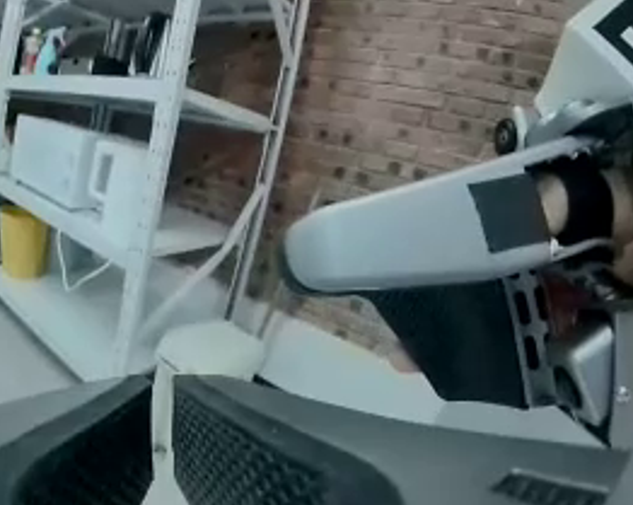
**Find the depth of the spot at [327, 20].
A. 0.80 m
B. 1.91 m
C. 1.24 m
D. 2.94 m**
C

**Nearer to camera: the spot at [143, 341], or the spot at [472, 177]?
A. the spot at [143, 341]
B. the spot at [472, 177]**
B

**How far away does the spot at [254, 6] sit from the point where this was shot?
A. 0.55 m
B. 1.17 m**
B

